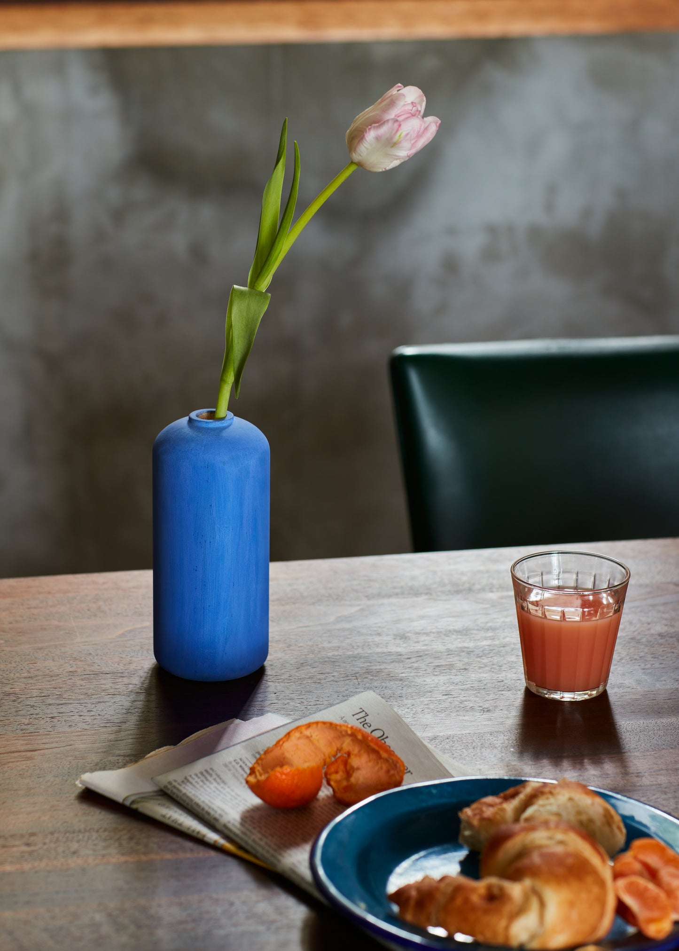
Looking through the camera, the baked pastry seen at (543, 809) is about 32.3 inches away.
Between the dried orange peel seen at (327, 758) and the blue vase seen at (210, 547), the one lying at greater depth is the blue vase.
The scene depth at the folded newspaper seen at (232, 805) is 35.7 inches.
From the drinking glass seen at (569, 620) to the blue vase seen at (210, 547) it is 9.9 inches.
From the lens, the spot at pixel (671, 693) is about 42.3 inches away.
The camera is separated from the drinking glass by 41.7 inches.
Along the camera's viewing axis, the spot at pixel (430, 579) is 51.2 inches out.
Seen from the camera, the spot at pixel (653, 637) lies at a depth of 46.2 inches.
